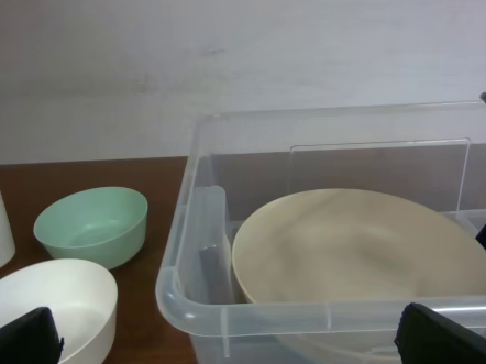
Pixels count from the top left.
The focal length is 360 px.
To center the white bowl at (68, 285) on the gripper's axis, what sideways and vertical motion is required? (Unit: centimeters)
14.5cm left, 13.5cm down.

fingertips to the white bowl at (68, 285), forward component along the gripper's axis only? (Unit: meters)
0.178m.

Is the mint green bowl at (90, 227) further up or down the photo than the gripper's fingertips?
Up.

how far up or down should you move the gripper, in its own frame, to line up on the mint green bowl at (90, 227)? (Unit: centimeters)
14.8cm down.

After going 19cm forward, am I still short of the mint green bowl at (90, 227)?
Yes.

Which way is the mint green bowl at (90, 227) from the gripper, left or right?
Left.

